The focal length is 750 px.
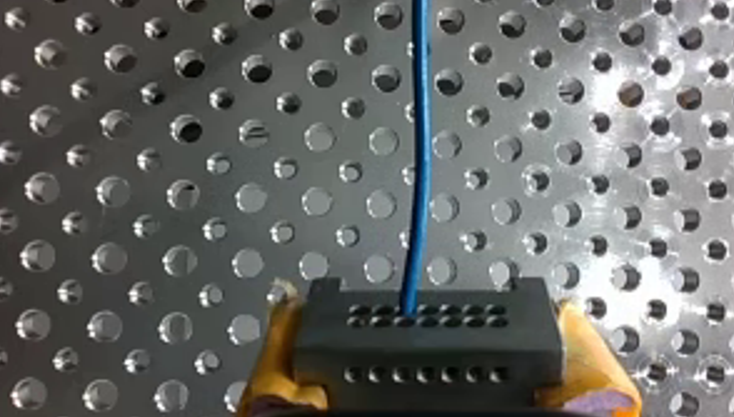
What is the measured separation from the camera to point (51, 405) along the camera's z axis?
0.225 m

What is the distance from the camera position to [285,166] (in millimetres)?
238

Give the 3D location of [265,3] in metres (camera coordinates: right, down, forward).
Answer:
(-0.032, -0.065, 0.244)

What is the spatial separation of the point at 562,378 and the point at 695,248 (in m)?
0.150

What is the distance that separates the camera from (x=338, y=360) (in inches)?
4.54

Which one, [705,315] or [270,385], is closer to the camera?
[270,385]

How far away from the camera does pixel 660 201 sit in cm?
24.1

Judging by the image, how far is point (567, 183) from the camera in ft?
0.787

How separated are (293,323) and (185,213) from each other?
0.113 meters

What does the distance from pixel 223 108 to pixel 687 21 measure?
6.09 inches

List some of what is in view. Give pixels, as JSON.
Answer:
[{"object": "blue cable", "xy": [420, 133]}]

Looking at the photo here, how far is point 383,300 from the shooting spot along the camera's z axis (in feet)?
0.410

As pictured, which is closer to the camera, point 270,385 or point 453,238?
point 270,385

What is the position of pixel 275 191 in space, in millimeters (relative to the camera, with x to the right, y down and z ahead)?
(-28, -5, 234)

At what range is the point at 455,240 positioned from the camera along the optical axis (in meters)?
0.236

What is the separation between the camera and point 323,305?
0.125m
